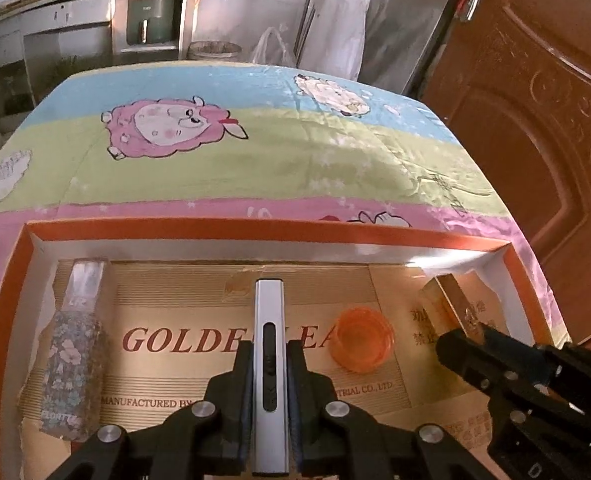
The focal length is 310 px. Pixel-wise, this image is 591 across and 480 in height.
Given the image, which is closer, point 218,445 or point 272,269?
point 218,445

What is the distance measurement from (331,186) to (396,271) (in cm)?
7.8

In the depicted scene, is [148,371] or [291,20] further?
[291,20]

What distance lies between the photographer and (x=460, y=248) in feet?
0.576

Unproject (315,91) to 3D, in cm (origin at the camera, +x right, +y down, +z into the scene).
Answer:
(2.7, -17.7, 33.2)

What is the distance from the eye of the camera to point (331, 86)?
358 mm

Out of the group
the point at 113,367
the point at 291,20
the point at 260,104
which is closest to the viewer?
the point at 113,367

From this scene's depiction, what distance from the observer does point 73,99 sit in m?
0.242

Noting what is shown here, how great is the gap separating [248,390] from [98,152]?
20.9 cm

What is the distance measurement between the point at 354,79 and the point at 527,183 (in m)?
0.896

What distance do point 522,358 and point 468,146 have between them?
0.734 metres

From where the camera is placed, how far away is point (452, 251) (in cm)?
17.6

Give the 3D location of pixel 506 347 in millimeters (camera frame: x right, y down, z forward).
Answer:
(109, 51, 122)

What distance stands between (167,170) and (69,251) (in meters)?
0.093

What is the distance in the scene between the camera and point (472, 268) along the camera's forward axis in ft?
0.625

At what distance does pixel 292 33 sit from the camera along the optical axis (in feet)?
4.941

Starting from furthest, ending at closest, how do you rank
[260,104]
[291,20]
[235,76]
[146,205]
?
1. [291,20]
2. [235,76]
3. [260,104]
4. [146,205]

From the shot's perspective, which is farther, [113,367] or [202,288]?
[202,288]

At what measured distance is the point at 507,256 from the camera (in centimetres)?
18.3

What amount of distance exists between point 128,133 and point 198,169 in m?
0.081

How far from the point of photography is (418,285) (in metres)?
0.174

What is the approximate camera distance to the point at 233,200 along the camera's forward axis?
0.614 feet

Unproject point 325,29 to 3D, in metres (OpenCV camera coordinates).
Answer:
(0.137, -0.857, 1.020)
